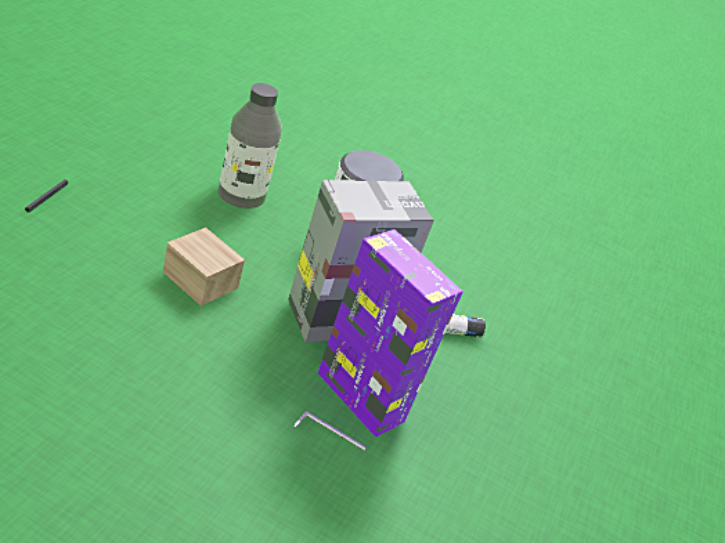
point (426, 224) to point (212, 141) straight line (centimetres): 40.8
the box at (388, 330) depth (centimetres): 74.3
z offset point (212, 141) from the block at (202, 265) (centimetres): 25.2
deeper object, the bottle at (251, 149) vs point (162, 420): bottle at (251, 149)
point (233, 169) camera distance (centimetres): 98.7
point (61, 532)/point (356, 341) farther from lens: point (356, 341)
